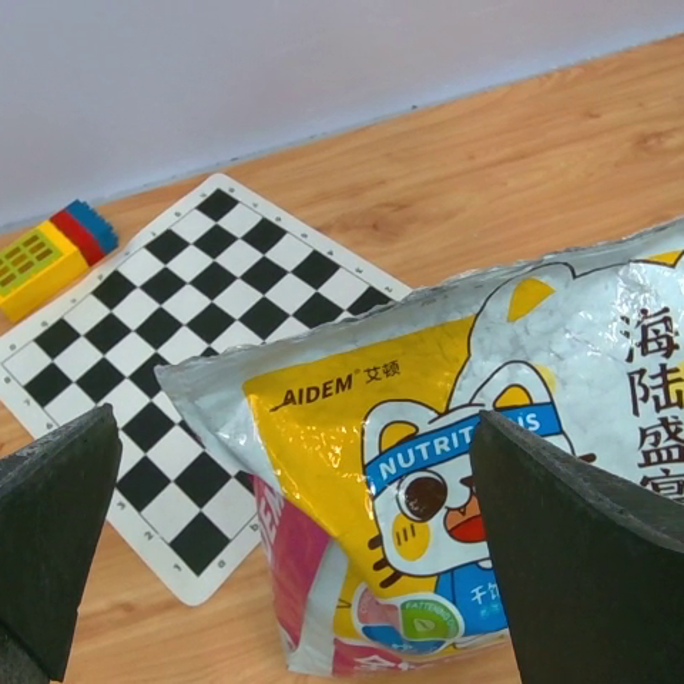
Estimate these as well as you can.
**Along the tool's pointing axis, how far past the tip is the bag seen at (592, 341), in inches? Number only.**
4.1

**need to line the fingers up with the bag, which way, left or right?**
right

